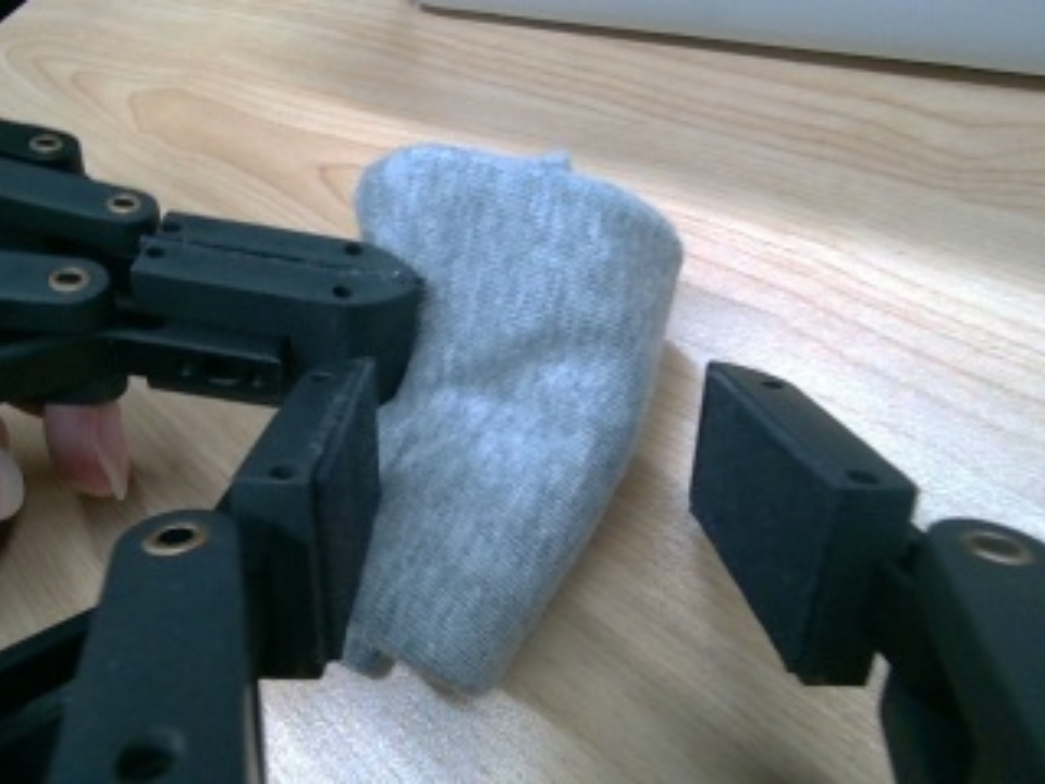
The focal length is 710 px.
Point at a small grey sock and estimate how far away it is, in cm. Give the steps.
Pixel: (543, 256)
Edge pixels: (509, 659), (520, 162)
Span in pixels = √((520 − 509)² + (659 − 162)²) = 497 px
True span ≈ 6.9 cm
Depth = focal length × true span / span in pixels = 710 × 6.9 / 497 = 9.9 cm
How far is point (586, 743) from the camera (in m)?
0.101
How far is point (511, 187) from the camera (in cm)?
9.4
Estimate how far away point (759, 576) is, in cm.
7.8
